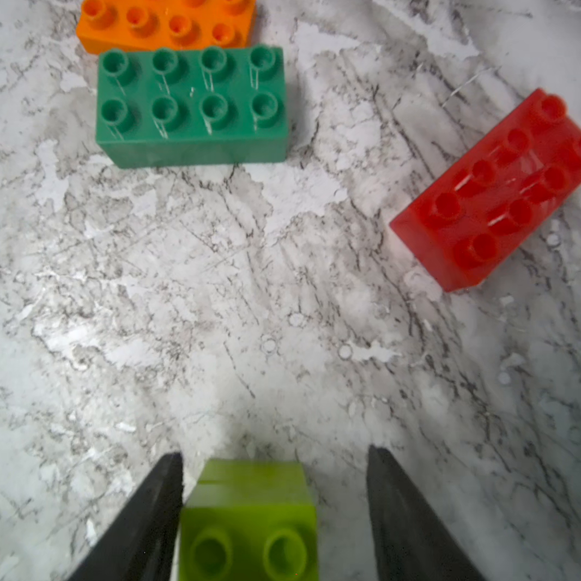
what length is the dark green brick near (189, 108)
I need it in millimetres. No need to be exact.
Approximately 62 mm
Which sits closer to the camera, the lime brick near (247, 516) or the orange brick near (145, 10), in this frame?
The lime brick
